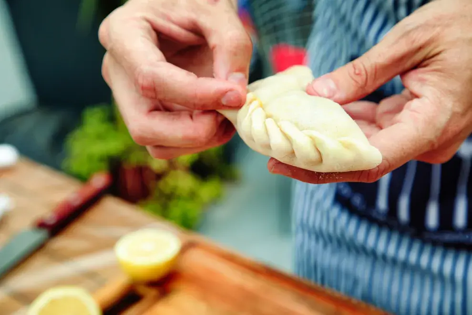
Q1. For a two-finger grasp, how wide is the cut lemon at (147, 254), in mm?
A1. 58 mm

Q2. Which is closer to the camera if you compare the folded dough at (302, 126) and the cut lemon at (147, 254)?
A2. The folded dough

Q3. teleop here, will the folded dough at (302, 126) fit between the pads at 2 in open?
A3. No

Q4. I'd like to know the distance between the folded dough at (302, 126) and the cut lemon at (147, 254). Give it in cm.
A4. 22.5 cm

